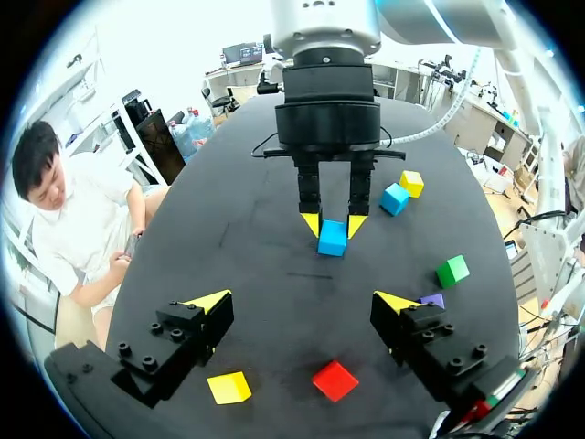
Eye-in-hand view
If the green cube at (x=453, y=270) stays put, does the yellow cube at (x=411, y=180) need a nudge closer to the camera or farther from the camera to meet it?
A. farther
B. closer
B
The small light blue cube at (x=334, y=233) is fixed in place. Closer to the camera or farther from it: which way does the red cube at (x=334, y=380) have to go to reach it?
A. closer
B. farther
B
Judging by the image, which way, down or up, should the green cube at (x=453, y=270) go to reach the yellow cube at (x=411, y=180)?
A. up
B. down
A
